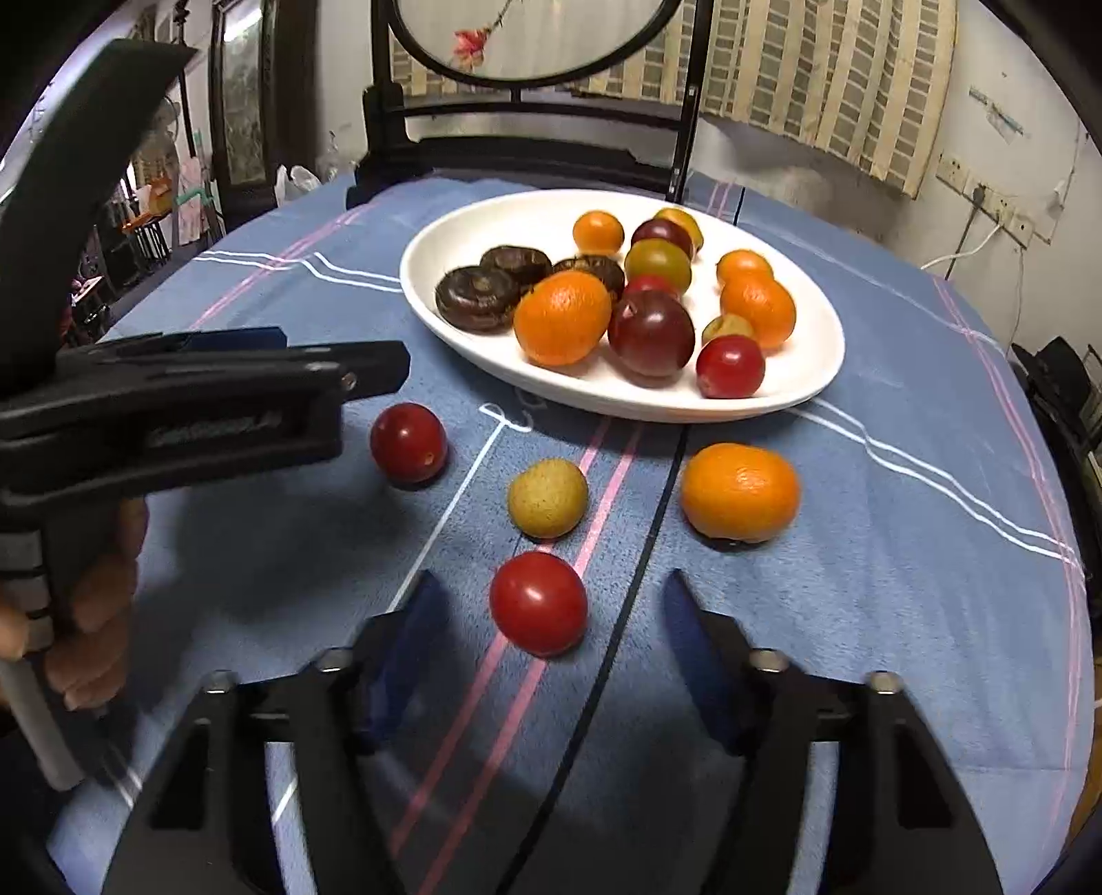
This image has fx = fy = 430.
Hey, how wide's the red tomato at pixel (537, 597)?
2.7 centimeters.
I'm about to grab the yellow-green fruit at pixel (549, 495). How wide is it?
2.8 centimeters.
Farther one, the red tomato at pixel (537, 597) or the white oval ceramic dish?
The white oval ceramic dish.
